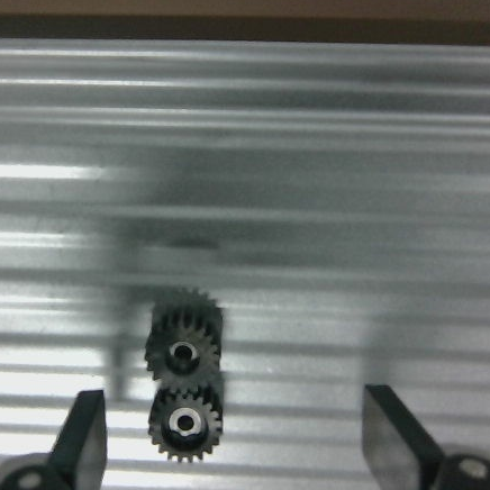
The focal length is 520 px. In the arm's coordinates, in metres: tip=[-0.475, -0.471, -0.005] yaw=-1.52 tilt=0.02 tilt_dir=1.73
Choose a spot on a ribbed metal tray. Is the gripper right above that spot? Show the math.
Ribbed metal tray: pixel (352, 192)
Going straight down, the gripper lands at: (231, 408)
Error right in the image ~ 0.034 m
Error up in the image ~ 0.066 m
Image right, in the arm's axes = (cos(yaw), sin(yaw)) = (cos(-1.52), sin(-1.52)) = (0.051, -0.999)
Image up, in the arm's axes = (-sin(yaw), cos(yaw)) = (0.999, 0.051)
Move = error right * image right + error up * image up = 0.034 * (0.051, -0.999) + 0.066 * (0.999, 0.051) = (0.068, -0.031) m
Target = tip + move = (-0.475, -0.471) + (0.068, -0.031) = (-0.407, -0.502) m
Length of the move = sqrt(0.068**2 + (-0.031)**2) = 0.075 m
Lined up (within 0.02 m)? 0.075 >= 0.02, so no
